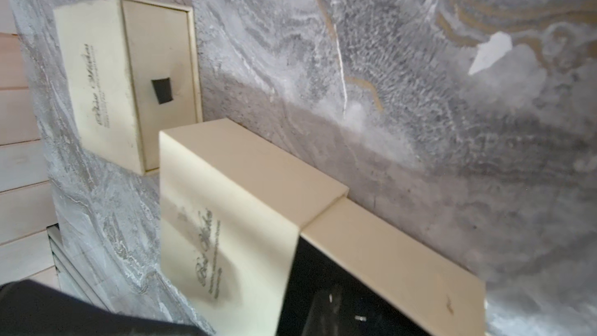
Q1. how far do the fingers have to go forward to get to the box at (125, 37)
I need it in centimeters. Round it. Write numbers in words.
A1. seven centimetres

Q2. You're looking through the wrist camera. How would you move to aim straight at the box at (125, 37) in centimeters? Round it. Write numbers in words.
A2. left by nine centimetres, then up by seven centimetres

